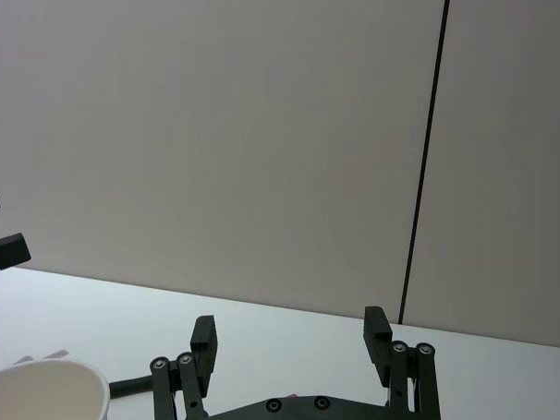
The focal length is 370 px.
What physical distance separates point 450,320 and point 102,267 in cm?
45.9

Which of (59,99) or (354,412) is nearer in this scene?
(354,412)

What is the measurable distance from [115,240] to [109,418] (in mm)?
244

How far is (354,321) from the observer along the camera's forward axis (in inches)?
16.88

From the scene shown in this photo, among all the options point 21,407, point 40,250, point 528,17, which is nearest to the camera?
point 21,407

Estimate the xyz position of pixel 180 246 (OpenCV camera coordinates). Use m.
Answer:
(-0.127, 0.048, 0.467)

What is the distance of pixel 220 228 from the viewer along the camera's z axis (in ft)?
1.45

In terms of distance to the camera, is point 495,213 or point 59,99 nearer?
point 495,213

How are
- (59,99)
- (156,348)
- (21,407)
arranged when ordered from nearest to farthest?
(21,407) → (156,348) → (59,99)

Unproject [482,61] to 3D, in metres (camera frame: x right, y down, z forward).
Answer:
(0.177, -0.130, 0.315)

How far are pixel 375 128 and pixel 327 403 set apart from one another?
29.9 centimetres

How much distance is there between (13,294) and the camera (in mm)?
478

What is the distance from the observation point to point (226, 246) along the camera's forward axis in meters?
0.45

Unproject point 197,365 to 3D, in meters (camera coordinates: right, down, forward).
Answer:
(-0.032, 0.061, 0.142)

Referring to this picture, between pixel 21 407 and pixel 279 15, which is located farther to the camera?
pixel 279 15

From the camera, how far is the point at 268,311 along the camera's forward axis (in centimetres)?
44.9

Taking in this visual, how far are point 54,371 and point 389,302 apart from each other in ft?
1.09

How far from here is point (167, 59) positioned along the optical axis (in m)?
0.39

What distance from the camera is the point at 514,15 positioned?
0.30 metres

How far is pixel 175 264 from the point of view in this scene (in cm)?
47.9

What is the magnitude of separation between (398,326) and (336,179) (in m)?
0.19

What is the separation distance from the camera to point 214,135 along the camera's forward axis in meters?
0.40

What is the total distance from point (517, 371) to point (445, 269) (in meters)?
0.12
